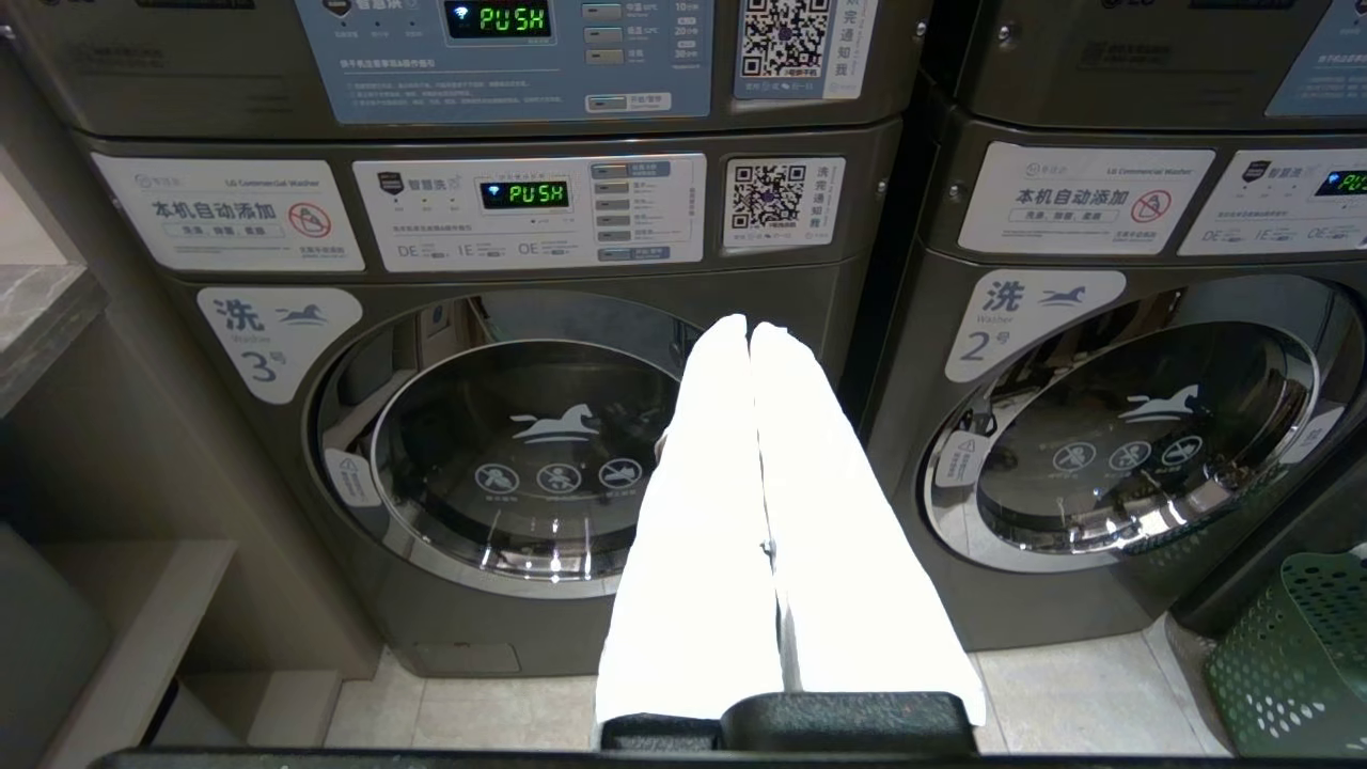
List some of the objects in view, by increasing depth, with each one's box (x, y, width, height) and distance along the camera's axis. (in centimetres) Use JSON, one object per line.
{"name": "gray washing machine", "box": [923, 0, 444, 131], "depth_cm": 53.7}
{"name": "gray washing machine", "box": [0, 0, 928, 676], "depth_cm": 61.9}
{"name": "gray washing machine", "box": [866, 97, 501, 552], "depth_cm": 78.0}
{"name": "wooden shelf", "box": [41, 540, 195, 229], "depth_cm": 88.1}
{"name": "green plastic basket", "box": [1206, 553, 161, 205], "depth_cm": 104.2}
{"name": "gray washing machine", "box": [1172, 429, 195, 210], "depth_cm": 104.8}
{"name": "wooden shelf", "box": [182, 670, 159, 79], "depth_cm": 115.6}

